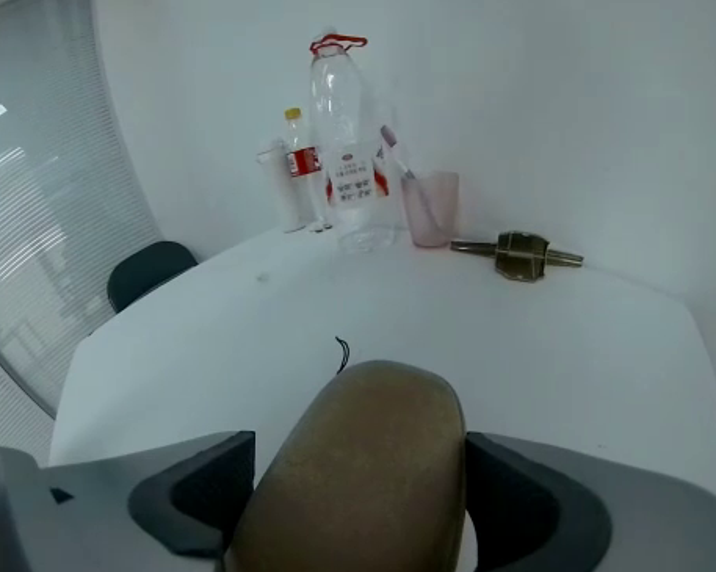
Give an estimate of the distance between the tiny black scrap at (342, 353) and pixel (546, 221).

about 0.298 m

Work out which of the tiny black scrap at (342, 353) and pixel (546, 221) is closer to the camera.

the tiny black scrap at (342, 353)

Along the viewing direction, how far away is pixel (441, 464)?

about 0.065 m

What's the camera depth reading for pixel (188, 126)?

about 0.632 m

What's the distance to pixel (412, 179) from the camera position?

about 0.335 m

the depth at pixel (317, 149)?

about 0.430 m

